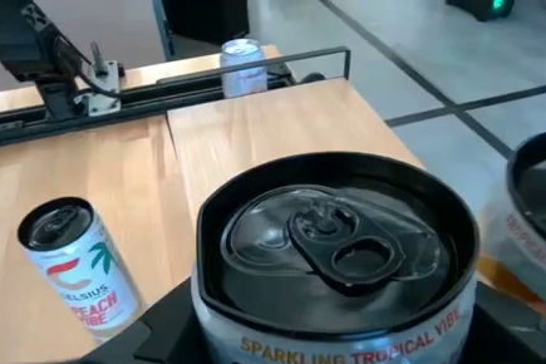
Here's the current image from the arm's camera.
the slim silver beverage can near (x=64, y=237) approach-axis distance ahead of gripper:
17.6 cm
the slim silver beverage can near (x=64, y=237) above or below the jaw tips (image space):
above
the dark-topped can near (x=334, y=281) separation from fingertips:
3.4 cm
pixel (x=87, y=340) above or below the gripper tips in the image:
below
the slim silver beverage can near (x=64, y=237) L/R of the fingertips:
left
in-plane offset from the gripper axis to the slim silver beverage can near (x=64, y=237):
left 16.9 cm; down 5.6 cm
